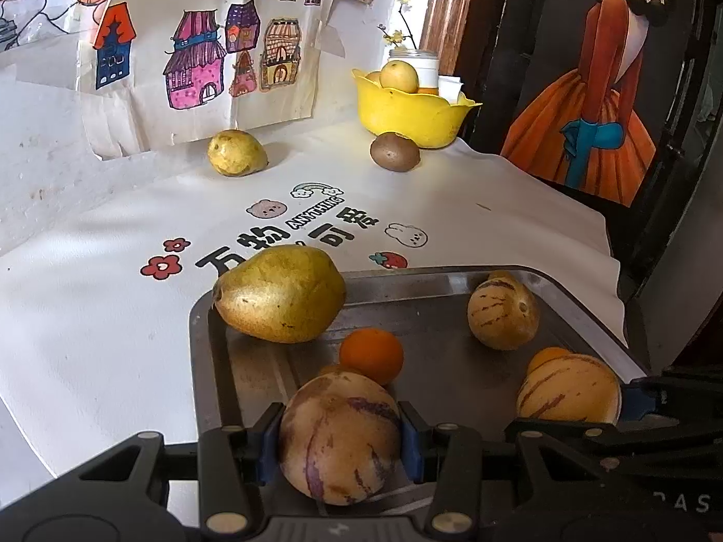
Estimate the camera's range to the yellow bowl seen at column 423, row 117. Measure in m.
0.503 m
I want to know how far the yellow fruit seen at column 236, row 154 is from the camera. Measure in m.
0.362 m
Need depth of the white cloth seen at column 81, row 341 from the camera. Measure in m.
0.198 m
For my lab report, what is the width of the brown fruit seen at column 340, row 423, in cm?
4.1 cm
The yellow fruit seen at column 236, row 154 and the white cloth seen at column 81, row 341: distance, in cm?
25.3 cm
